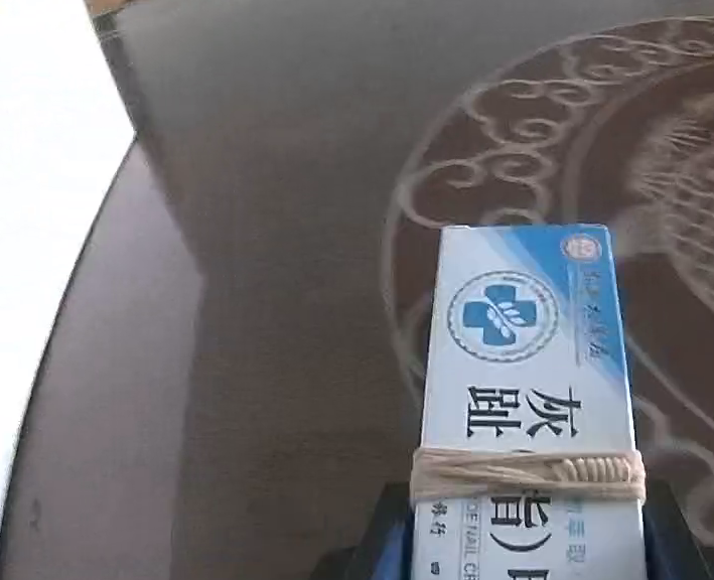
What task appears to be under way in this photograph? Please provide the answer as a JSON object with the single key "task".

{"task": "handling a small white and blue box above a patterned table"}

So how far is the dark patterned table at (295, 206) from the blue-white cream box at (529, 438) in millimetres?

It's about 129 mm.

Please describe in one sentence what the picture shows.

The picture shows a white and blue box with Chinese lettering and a beige band around it, in front of a dark brown surface decorated with pale scrollwork.

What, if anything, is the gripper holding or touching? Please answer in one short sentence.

The gripper appears to be holding a white and blue box with a band around it.

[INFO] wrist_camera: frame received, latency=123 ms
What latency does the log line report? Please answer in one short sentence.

The reported latency is 123 ms.

